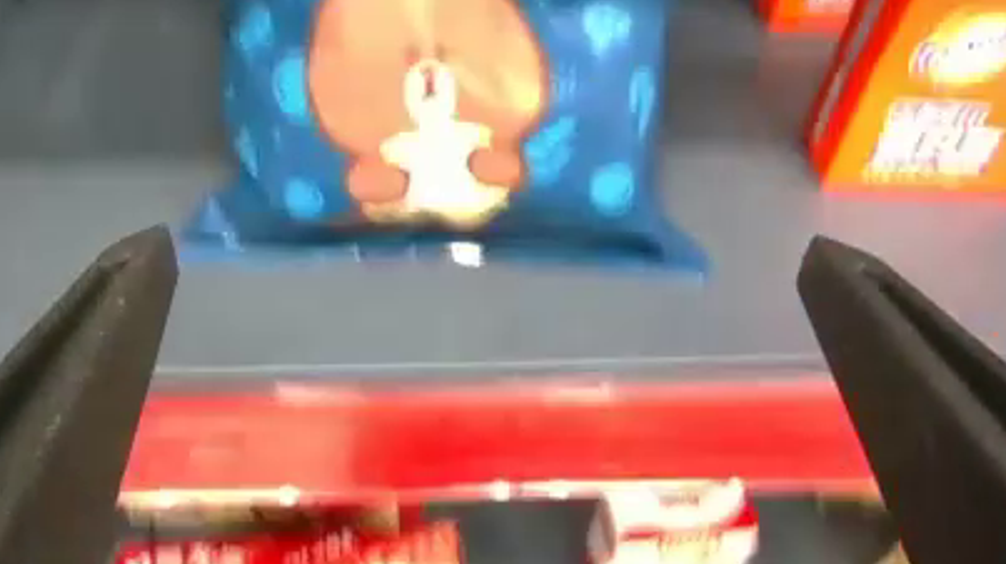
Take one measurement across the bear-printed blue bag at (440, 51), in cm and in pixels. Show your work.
Actual size ~ 15.4 cm
Opposite edges: (225, 51), (662, 51)
Apparent size = 662 - 225 = 437 px
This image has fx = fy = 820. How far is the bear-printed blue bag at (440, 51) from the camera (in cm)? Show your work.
Distance from the camera = focal length * actual size / apparent size = 820 * 15.4 / 437 = 28.9 cm
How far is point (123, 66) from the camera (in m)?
0.423
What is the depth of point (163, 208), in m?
0.347
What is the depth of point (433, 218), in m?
0.294
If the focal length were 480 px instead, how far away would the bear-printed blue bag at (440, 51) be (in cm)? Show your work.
Distance from the camera = focal length * actual size / apparent size = 480 * 15.4 / 437 = 16.9 cm
